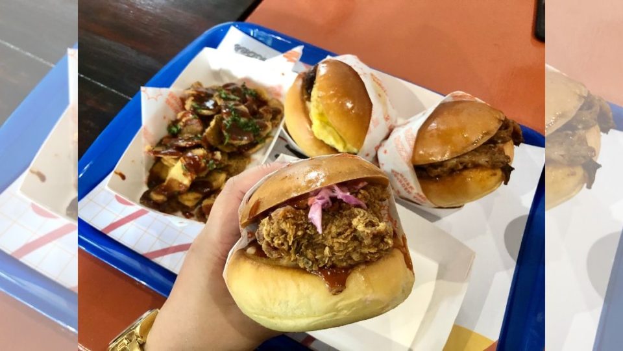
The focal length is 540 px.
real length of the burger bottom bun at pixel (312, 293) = 9.6cm
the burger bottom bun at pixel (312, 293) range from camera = 28.4cm
